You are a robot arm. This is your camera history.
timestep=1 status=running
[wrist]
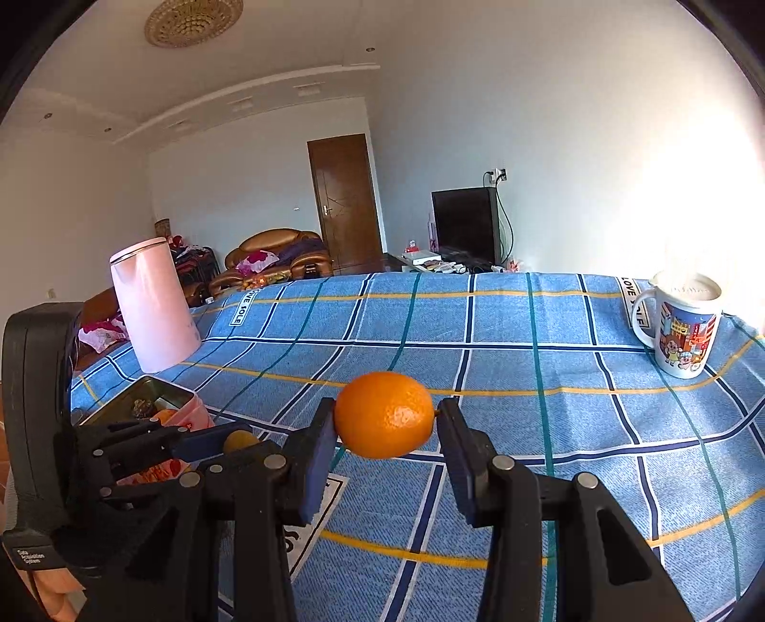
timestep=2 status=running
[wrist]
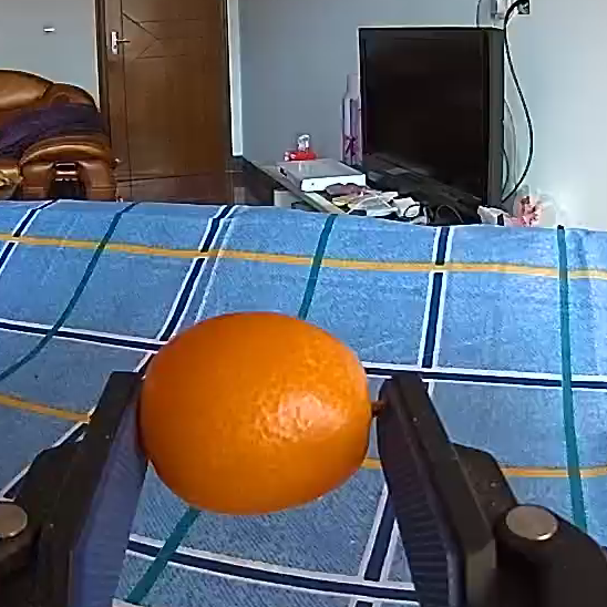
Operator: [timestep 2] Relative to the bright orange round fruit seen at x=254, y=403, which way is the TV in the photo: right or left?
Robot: Right.
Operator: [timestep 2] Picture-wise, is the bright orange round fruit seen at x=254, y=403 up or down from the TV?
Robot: Down.
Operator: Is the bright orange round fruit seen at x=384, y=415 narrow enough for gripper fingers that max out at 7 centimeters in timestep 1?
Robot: Yes.
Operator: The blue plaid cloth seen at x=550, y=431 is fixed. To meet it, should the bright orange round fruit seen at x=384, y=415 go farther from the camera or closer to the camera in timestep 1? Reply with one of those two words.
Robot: Farther.
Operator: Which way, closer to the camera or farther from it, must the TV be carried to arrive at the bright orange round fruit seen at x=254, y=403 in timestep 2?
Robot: Closer.
